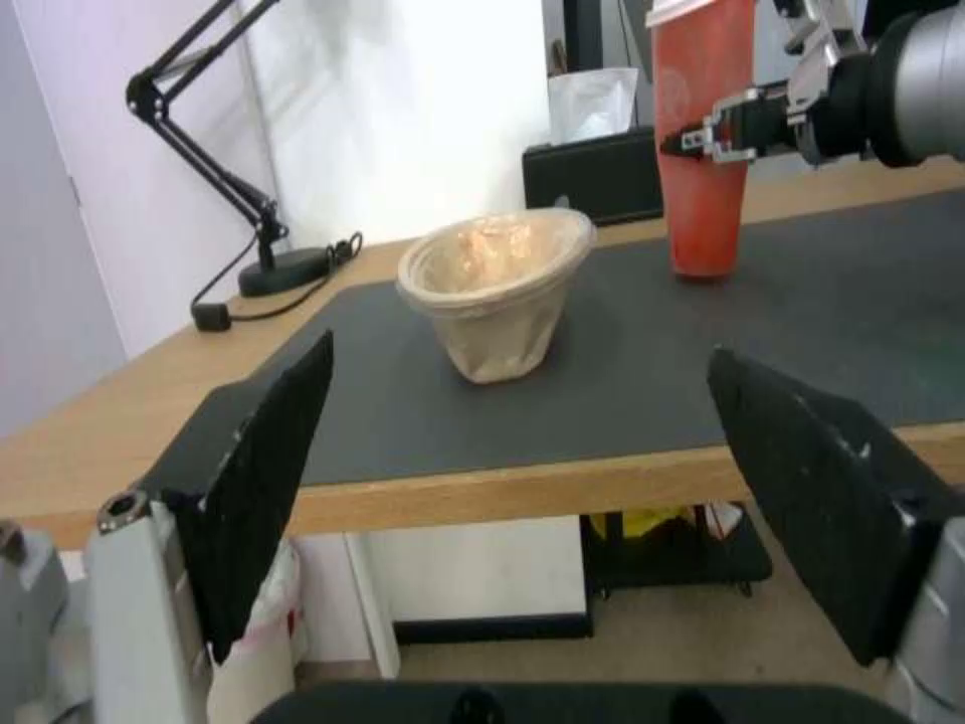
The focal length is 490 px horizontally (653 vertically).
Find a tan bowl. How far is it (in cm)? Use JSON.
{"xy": [507, 325], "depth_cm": 32.1}
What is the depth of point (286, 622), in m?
1.08
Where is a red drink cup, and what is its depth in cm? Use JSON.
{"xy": [702, 36], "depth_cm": 38.0}
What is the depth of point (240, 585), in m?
0.09
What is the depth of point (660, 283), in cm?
47.1
